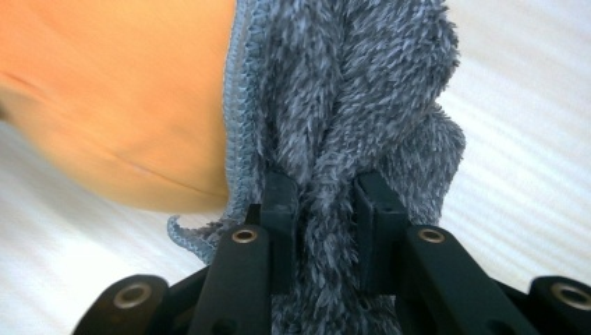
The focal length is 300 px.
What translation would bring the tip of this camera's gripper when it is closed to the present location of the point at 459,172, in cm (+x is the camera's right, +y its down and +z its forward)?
(9.3, -0.3, 7.5)

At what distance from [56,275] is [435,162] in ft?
0.660

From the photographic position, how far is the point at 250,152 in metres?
0.089

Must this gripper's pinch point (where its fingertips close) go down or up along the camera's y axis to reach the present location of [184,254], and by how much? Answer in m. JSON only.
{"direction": "down", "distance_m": 0.043}

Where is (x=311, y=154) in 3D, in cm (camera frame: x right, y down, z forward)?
(0.5, -0.4, 8.8)

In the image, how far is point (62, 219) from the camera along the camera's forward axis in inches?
6.88

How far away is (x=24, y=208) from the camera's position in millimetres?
176

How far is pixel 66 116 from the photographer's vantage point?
0.109m

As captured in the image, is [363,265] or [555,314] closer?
[555,314]

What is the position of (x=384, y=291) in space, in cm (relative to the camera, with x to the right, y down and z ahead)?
(2.3, 3.2, 7.8)

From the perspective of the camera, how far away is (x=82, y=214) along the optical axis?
0.176m

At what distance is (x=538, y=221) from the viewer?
0.180m

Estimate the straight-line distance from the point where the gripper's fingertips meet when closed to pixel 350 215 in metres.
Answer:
0.027

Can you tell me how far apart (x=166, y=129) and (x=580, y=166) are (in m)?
0.241

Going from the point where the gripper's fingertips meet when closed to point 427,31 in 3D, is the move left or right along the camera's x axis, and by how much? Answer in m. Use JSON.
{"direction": "right", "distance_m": 0.028}

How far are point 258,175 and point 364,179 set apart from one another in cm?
3.1

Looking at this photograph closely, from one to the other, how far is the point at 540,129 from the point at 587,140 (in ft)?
0.097

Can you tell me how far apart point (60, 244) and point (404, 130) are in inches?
7.59

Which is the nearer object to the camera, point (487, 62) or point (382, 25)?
point (382, 25)

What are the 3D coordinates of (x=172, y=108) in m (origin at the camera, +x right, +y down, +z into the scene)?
(-0.046, -0.022, 0.114)

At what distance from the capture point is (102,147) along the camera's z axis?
0.365 ft

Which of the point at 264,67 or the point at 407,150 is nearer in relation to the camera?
the point at 264,67

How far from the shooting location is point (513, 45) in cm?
21.3

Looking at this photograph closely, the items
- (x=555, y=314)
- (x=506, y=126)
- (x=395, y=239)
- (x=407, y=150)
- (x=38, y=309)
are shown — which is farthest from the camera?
(x=506, y=126)

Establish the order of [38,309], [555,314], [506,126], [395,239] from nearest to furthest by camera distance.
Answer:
[555,314], [395,239], [38,309], [506,126]

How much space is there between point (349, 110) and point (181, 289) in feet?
0.206

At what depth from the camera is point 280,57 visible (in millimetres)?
83
